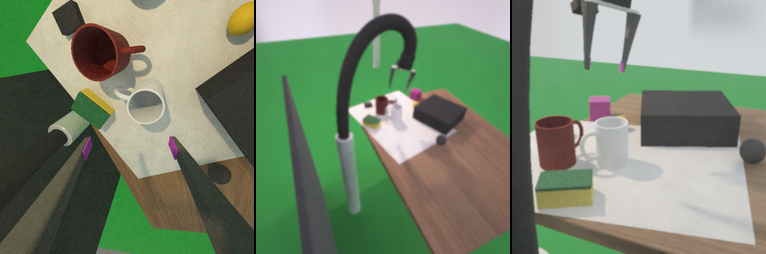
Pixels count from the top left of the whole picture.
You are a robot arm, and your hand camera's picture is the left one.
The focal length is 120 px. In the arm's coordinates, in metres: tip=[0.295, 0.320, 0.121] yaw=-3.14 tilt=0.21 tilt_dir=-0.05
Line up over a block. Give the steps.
Block: at (69, 18)
Spot straight below the gripper: (146, 90)
Error right in the picture: about -0.157 m
Error up in the picture: about 0.135 m
Picture right, in the arm's axes = (cos(yaw), sin(yaw)) = (cos(-3.14), sin(-3.14)) = (-1.000, -0.002)
Picture up, in the arm's axes = (-sin(yaw), cos(yaw)) = (0.002, -1.000)
Move = error right * picture right + error up * picture up = -0.157 * (-1.000, -0.002) + 0.135 * (0.002, -1.000) = (0.157, -0.135) m
Goal = tip + move = (0.295, 0.320) + (0.157, -0.135) = (0.452, 0.185) m
Distance to move = sqrt(0.157^2 + (-0.135)^2) = 0.207 m
Lined up before the move (within 0.02 m)? 0.207 >= 0.02, so no
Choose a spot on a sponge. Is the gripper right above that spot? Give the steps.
Sponge: at (92, 108)
Spot straight below the gripper: (146, 90)
Error right in the picture: about -0.130 m
Error up in the picture: about -0.041 m
Picture right, in the arm's axes = (cos(yaw), sin(yaw)) = (cos(-3.14), sin(-3.14)) = (-1.000, -0.002)
Picture up, in the arm's axes = (-sin(yaw), cos(yaw)) = (0.002, -1.000)
Move = error right * picture right + error up * picture up = -0.130 * (-1.000, -0.002) + (-0.041) * (0.002, -1.000) = (0.130, 0.041) m
Goal = tip + move = (0.295, 0.320) + (0.130, 0.041) = (0.425, 0.361) m
Distance to move = sqrt(0.130^2 + 0.041^2) = 0.136 m
Lined up (within 0.02 m)? 0.136 >= 0.02, so no
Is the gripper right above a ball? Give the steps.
Ball: at (245, 19)
Spot straight below the gripper: (146, 90)
Error right in the picture: about 0.134 m
Error up in the picture: about 0.117 m
Picture right, in the arm's axes = (cos(yaw), sin(yaw)) = (cos(-3.14), sin(-3.14)) = (-1.000, -0.002)
Picture up, in the arm's axes = (-sin(yaw), cos(yaw)) = (0.002, -1.000)
Move = error right * picture right + error up * picture up = 0.134 * (-1.000, -0.002) + 0.117 * (0.002, -1.000) = (-0.134, -0.117) m
Goal = tip + move = (0.295, 0.320) + (-0.134, -0.117) = (0.161, 0.203) m
Distance to move = sqrt((-0.134)^2 + (-0.117)^2) = 0.178 m
Lined up (within 0.02 m)? 0.178 >= 0.02, so no
